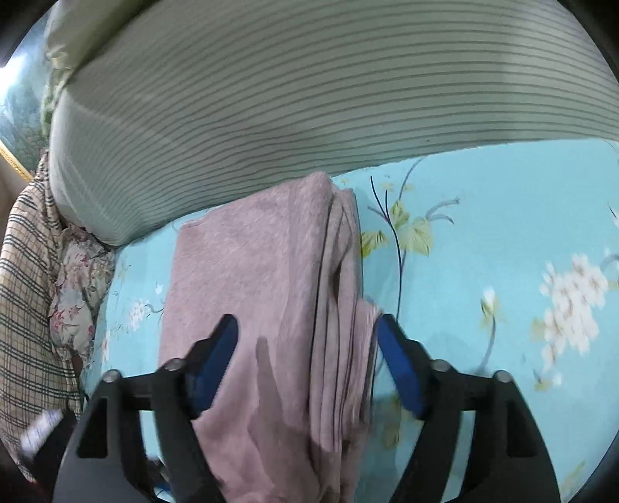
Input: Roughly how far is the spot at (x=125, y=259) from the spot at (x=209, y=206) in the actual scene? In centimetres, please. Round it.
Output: 26 centimetres
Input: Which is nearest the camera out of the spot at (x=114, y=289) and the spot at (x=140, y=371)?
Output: The spot at (x=140, y=371)
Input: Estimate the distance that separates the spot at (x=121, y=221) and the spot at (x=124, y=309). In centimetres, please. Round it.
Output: 18 centimetres
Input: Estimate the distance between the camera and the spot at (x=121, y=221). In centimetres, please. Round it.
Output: 38 centimetres
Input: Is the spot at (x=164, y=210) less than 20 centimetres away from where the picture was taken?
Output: No
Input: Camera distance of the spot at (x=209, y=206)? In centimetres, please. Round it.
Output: 35 centimetres
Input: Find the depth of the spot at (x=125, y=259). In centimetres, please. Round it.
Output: 41 centimetres
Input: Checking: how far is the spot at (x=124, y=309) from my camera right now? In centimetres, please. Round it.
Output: 35 centimetres
